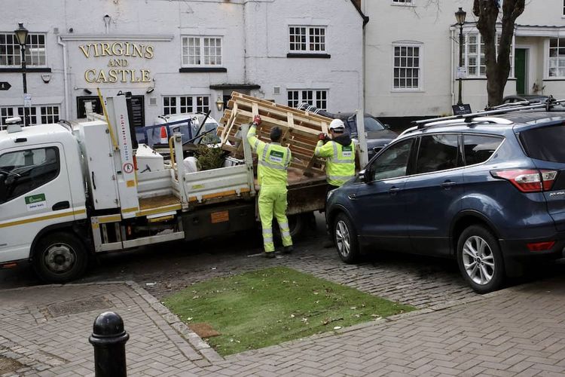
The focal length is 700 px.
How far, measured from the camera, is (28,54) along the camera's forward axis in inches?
947

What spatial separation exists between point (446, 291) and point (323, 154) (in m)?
3.47

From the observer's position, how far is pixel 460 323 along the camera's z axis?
6434mm

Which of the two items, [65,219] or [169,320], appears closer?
[169,320]

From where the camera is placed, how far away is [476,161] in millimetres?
7449

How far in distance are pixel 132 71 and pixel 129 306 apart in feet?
59.6

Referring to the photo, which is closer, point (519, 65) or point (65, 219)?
point (65, 219)

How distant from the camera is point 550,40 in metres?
31.8

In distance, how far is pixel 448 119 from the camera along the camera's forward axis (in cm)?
845

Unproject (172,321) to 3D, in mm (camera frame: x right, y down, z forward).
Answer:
(-1162, 1410, 7383)

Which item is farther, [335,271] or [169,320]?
[335,271]

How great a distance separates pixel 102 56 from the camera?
24.7 m

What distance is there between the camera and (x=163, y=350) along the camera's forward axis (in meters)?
6.42

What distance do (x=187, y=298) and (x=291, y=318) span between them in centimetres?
179

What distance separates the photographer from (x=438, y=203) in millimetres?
7820

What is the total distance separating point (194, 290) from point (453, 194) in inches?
136

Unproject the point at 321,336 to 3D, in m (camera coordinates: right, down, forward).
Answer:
(0.36, 1.37, 6.46)

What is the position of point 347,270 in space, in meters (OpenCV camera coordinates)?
(0.87, 1.09, 9.30)

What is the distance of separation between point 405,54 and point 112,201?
21.6 m

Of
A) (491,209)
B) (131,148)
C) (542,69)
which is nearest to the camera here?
(491,209)

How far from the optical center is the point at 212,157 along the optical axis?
36.9ft

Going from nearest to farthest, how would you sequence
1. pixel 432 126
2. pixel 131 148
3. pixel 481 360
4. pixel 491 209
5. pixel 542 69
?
1. pixel 481 360
2. pixel 491 209
3. pixel 432 126
4. pixel 131 148
5. pixel 542 69

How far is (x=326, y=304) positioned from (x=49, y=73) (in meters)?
19.4
